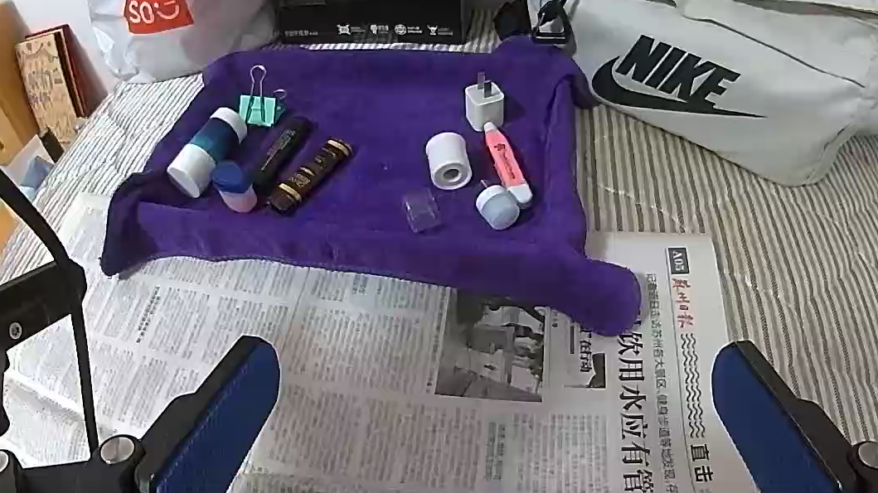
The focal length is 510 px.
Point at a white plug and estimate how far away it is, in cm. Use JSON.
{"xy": [483, 101], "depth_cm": 39.6}
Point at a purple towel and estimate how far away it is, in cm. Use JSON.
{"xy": [382, 101], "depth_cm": 43.8}
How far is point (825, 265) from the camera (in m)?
0.324
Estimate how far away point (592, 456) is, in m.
0.241
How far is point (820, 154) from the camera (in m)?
0.342
